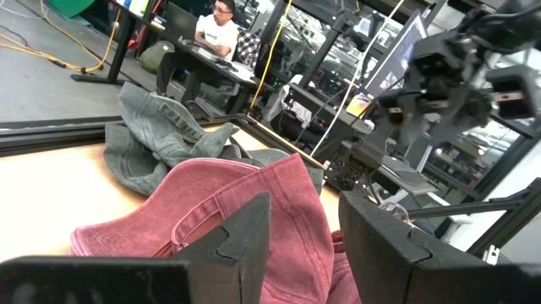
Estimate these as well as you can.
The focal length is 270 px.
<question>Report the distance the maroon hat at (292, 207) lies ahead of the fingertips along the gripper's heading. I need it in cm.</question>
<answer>about 12.6 centimetres</answer>
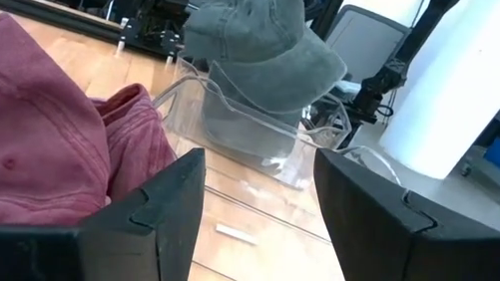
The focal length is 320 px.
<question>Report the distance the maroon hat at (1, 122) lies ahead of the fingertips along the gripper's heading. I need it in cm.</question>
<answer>about 8.6 centimetres</answer>
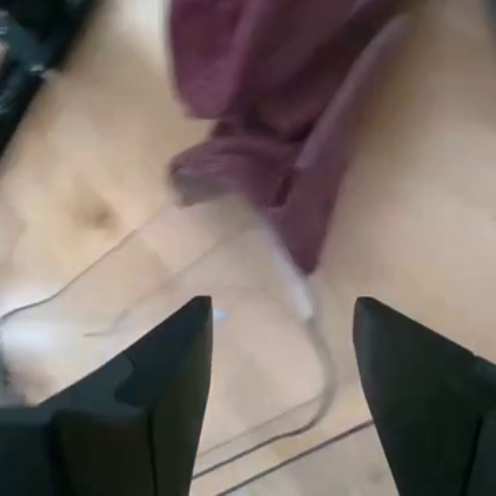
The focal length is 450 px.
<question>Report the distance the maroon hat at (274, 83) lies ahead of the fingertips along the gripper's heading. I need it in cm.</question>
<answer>about 19.1 centimetres</answer>
